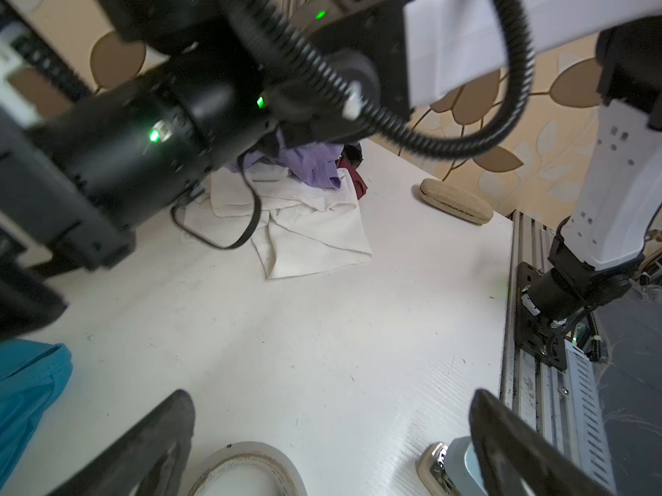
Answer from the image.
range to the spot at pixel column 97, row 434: 8.7 inches.
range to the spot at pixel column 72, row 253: 4.5 inches.
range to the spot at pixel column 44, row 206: 4.1 inches.
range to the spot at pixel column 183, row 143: 5.3 inches.
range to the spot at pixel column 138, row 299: 11.7 inches.
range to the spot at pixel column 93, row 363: 9.8 inches.
